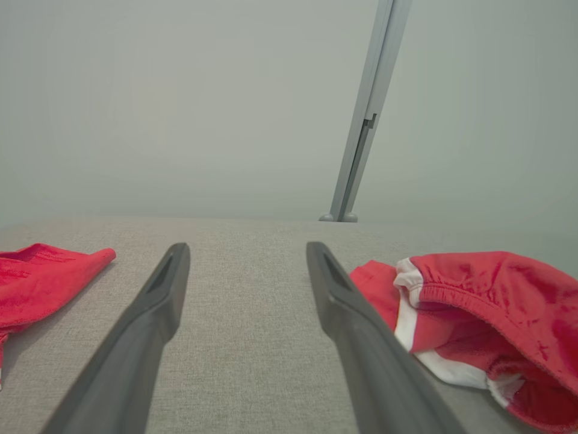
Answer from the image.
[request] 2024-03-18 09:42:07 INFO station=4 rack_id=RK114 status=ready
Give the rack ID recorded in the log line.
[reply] RK114
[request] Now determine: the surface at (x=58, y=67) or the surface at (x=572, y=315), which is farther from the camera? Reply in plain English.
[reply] The surface at (x=58, y=67), by depth.
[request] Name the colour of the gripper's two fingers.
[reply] The gripper's fingers are dark grey.
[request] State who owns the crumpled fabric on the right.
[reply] I can't tell who owns it from the photo.
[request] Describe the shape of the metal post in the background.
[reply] Long, straight and narrow
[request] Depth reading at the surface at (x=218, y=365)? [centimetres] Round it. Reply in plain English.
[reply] The camera is 23 centimeters from the surface at (x=218, y=365).
